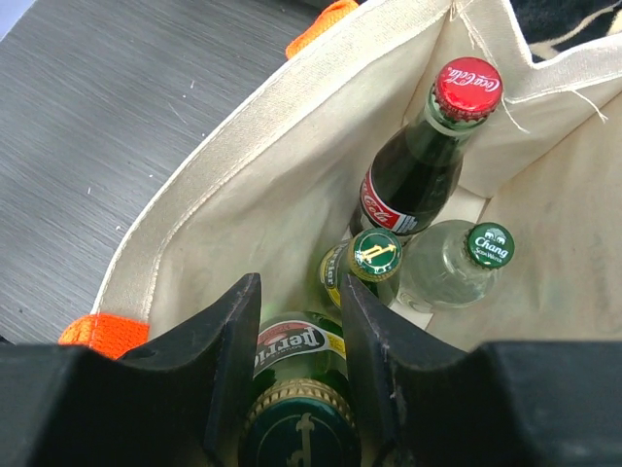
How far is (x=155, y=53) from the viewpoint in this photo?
452mm

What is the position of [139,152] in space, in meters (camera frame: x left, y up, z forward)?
(0.185, 0.095, 0.423)

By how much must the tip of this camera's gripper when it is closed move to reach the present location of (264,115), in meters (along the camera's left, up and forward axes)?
(0.016, 0.073, 0.022)

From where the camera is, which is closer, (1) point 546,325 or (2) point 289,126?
(2) point 289,126

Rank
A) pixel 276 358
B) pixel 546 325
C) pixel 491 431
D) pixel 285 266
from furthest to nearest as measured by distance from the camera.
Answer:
pixel 285 266 > pixel 546 325 > pixel 276 358 > pixel 491 431

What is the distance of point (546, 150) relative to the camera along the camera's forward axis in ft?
0.873

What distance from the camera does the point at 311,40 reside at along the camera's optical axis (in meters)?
0.164

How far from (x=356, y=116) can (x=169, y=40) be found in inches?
13.87

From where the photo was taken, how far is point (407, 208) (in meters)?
0.240

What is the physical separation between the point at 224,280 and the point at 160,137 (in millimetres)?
257

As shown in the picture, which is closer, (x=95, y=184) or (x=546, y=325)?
(x=546, y=325)

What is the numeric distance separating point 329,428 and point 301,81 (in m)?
0.140

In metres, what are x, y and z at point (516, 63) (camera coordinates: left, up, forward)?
(-0.088, 0.073, 0.158)

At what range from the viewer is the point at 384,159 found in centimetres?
23.4

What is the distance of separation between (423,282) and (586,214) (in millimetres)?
104

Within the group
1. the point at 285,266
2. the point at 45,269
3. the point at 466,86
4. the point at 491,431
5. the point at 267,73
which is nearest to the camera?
the point at 491,431

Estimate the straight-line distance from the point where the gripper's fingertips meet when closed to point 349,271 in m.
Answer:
0.089

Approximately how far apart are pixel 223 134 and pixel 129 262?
67 millimetres

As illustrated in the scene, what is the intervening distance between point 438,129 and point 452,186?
0.064 meters

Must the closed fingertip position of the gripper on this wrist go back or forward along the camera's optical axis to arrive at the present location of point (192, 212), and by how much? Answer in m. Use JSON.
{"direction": "forward", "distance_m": 0.033}

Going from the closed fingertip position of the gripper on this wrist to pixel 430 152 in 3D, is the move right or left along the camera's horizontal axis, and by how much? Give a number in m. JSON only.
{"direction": "right", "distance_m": 0.065}

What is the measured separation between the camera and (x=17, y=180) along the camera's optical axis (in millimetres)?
420

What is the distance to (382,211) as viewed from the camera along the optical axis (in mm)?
256

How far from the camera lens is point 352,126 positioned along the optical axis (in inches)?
8.64

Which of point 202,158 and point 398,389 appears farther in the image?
point 202,158

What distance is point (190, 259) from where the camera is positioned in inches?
7.81

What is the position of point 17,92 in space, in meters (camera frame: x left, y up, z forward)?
(0.341, 0.171, 0.447)
